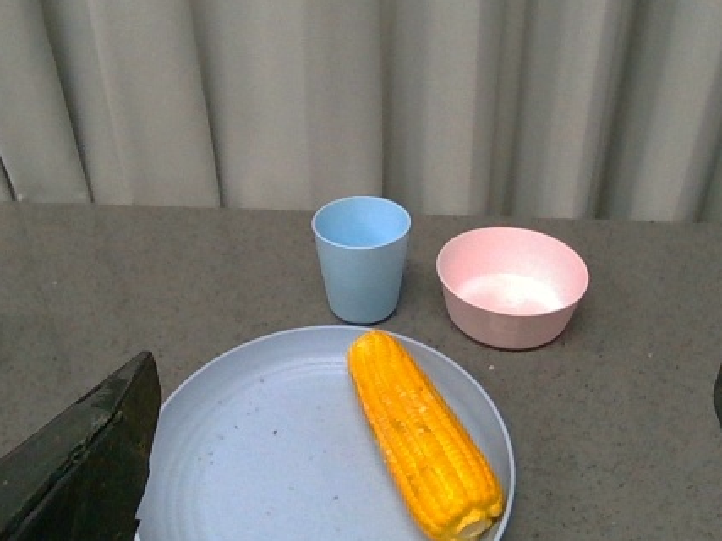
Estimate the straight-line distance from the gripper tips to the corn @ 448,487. Approximately 0.288 m
